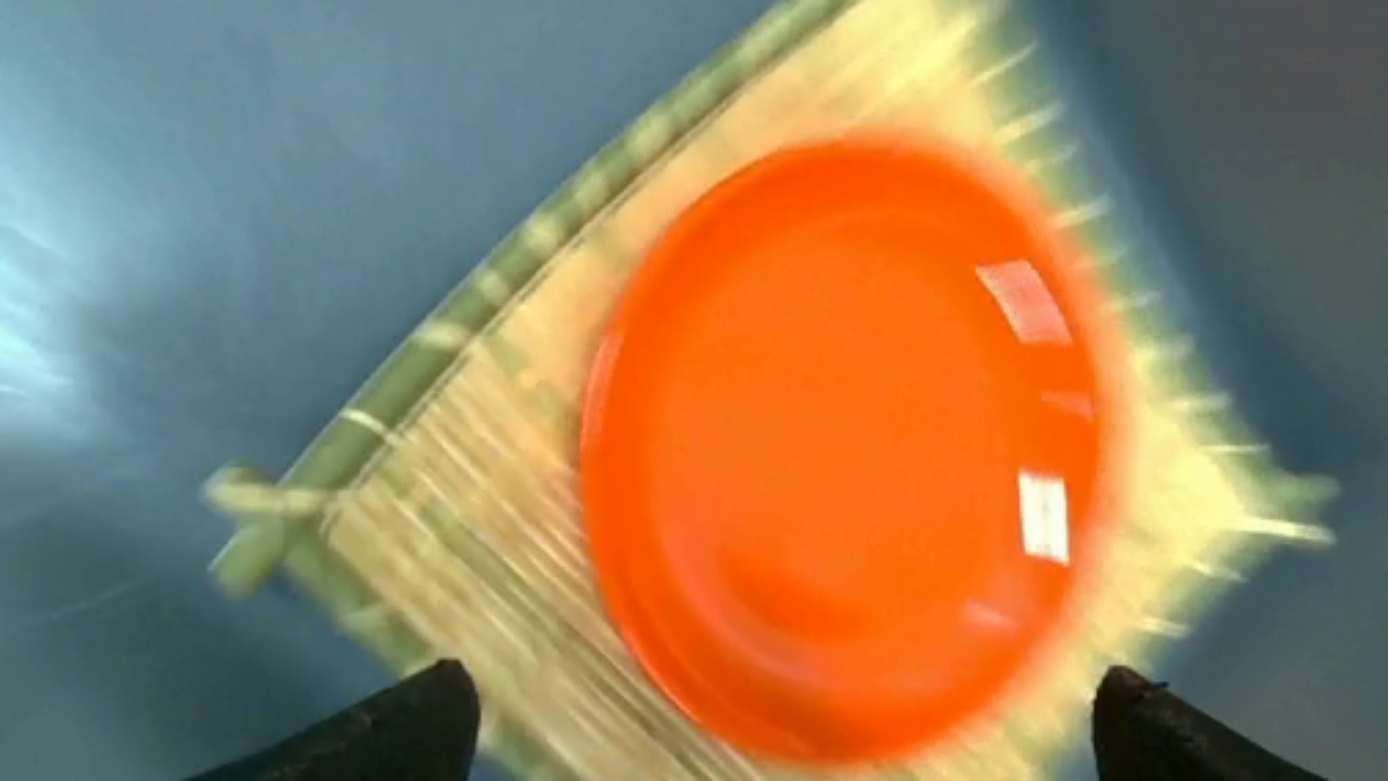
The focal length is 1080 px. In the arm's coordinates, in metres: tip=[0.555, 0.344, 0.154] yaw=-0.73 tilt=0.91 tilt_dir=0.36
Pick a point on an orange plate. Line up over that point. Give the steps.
Orange plate: pixel (847, 446)
Where the gripper would land: (558, 592)
Gap right in the image ~ 0.073 m
Gap up in the image ~ 0.032 m
Image right, in the arm's axes = (cos(yaw), sin(yaw)) = (cos(-0.73), sin(-0.73)) = (0.745, -0.667)
Image up, in the arm's axes = (-sin(yaw), cos(yaw)) = (0.667, 0.745)
Move = gap right * image right + gap up * image up = 0.073 * (0.745, -0.667) + 0.032 * (0.667, 0.745) = (0.076, -0.025) m
New position = tip + move = (0.555, 0.344) + (0.076, -0.025) = (0.631, 0.319) m
Length of the move = sqrt(0.076**2 + (-0.025)**2) = 0.080 m
Lined up before the move (within 0.02 m)? 0.080 >= 0.02, so no
